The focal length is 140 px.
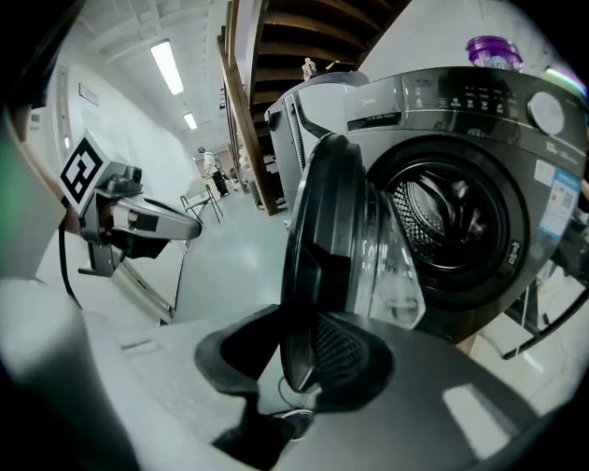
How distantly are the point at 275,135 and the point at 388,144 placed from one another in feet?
2.613

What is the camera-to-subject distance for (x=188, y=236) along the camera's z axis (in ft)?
0.504

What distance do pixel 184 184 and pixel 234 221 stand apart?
6.022 ft

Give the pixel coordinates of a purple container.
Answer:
(489,49)

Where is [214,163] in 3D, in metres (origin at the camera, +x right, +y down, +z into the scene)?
(-2.276, -2.038, 3.467)

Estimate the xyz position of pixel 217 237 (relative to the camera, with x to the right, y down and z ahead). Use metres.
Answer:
(-1.045, 0.023, 1.776)

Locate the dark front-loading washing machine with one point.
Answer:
(464, 102)

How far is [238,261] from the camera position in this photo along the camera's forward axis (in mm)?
1236

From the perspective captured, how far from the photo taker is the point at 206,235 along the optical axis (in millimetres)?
1922

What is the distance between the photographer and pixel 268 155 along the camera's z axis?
1759 millimetres

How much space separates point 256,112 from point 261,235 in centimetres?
142.9

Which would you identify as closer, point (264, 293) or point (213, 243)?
point (264, 293)

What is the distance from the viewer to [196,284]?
111.3 cm

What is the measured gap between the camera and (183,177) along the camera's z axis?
2.641 m

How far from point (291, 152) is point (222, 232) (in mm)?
1502

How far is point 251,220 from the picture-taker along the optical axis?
1.870 metres

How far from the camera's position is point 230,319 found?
68 mm

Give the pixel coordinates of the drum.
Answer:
(445, 223)

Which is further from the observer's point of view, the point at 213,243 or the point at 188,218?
the point at 213,243

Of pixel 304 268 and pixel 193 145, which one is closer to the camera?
pixel 304 268
